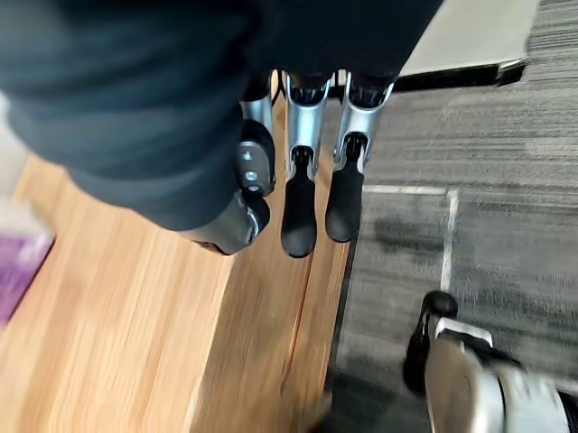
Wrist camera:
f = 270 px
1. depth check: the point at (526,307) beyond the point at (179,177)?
Yes.
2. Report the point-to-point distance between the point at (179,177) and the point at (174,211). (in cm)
1.2
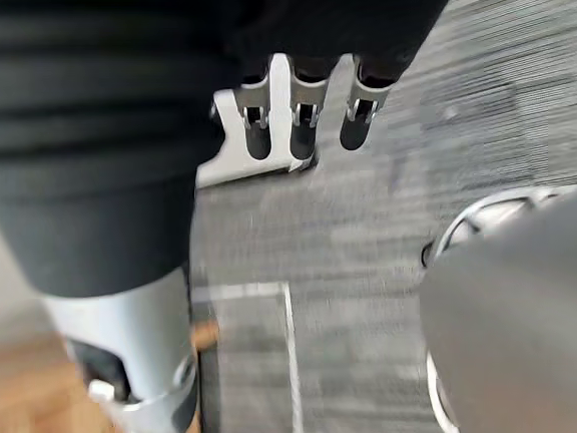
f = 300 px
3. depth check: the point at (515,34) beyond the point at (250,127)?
Yes.
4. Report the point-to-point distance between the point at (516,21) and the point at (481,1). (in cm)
7.6
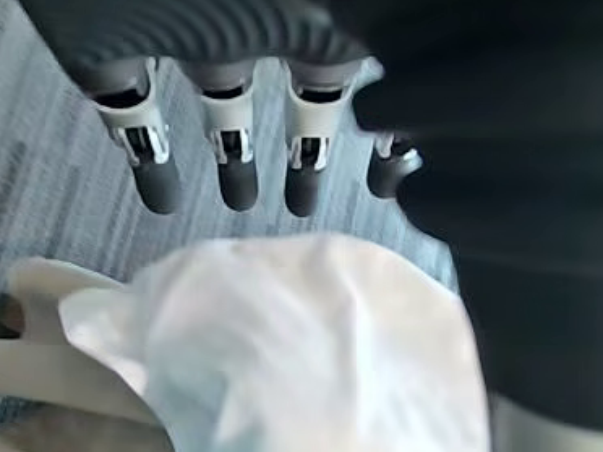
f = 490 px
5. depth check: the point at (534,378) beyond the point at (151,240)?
No.
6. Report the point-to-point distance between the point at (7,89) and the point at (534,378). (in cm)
61.5
